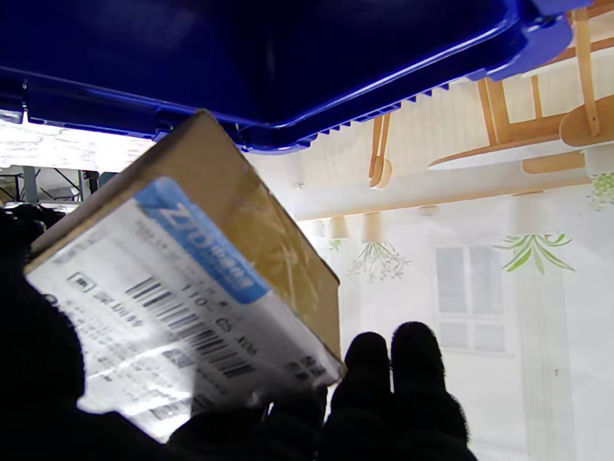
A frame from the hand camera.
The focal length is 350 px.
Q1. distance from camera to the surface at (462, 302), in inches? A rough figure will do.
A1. approx. 21 inches

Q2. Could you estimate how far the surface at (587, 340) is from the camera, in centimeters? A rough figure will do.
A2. approx. 45 centimeters

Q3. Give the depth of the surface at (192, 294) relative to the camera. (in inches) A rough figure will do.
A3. approx. 3 inches

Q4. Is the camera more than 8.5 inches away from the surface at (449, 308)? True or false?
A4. true

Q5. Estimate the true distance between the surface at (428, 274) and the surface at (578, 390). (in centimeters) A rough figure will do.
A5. approx. 22 centimeters

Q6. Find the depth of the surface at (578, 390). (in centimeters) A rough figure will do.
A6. approx. 45 centimeters

